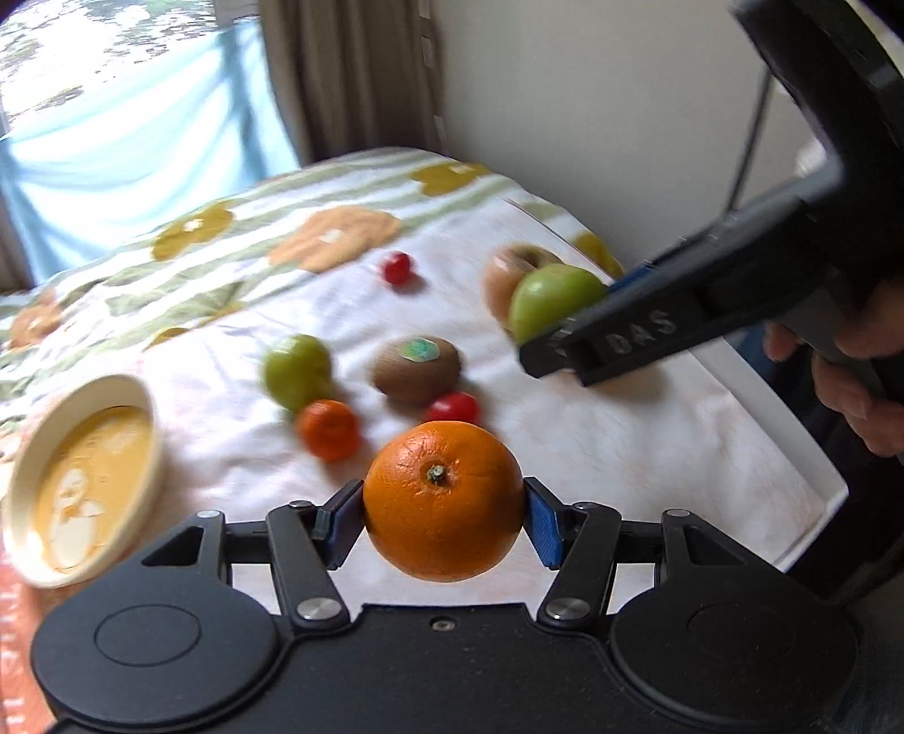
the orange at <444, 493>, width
Approx. 49 mm
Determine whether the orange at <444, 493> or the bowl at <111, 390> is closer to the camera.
The orange
